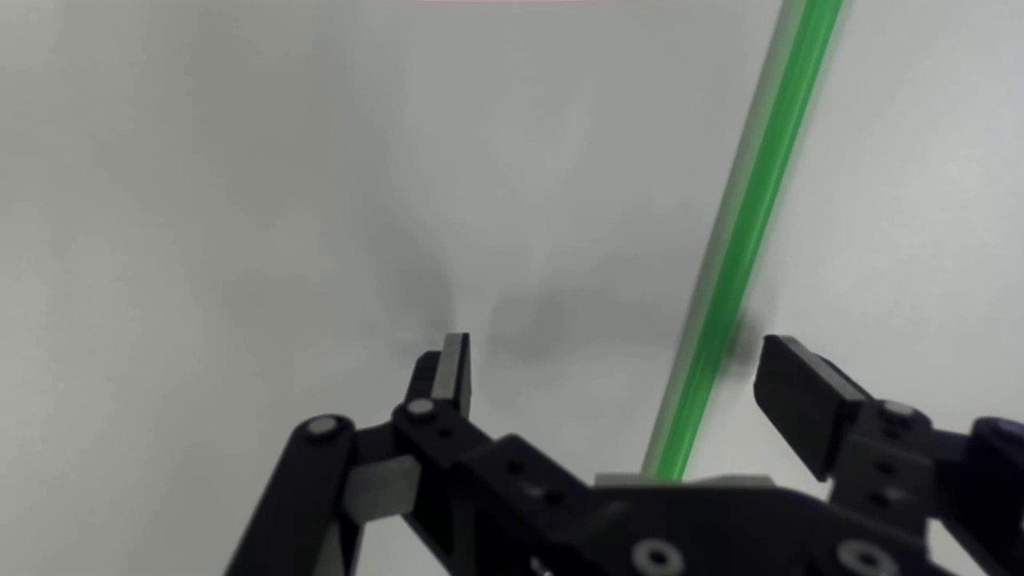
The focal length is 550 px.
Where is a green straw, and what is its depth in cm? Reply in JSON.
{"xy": [749, 231], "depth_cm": 15.3}
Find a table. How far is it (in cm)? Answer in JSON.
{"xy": [160, 200], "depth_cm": 15.6}
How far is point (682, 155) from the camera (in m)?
0.147
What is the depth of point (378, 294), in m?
0.163
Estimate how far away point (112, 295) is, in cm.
16.6
